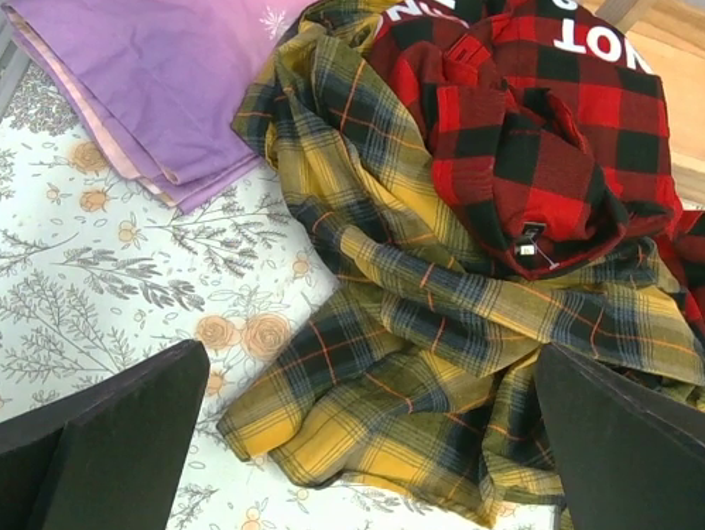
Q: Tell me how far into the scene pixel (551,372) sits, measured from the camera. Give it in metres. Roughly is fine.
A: 0.14 metres
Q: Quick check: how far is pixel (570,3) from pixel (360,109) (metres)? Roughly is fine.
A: 0.25 metres
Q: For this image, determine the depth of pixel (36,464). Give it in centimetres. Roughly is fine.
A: 8 centimetres
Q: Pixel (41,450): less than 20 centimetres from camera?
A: yes
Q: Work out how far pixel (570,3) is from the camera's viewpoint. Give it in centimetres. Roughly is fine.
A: 50 centimetres
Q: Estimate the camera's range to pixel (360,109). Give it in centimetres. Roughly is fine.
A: 40 centimetres
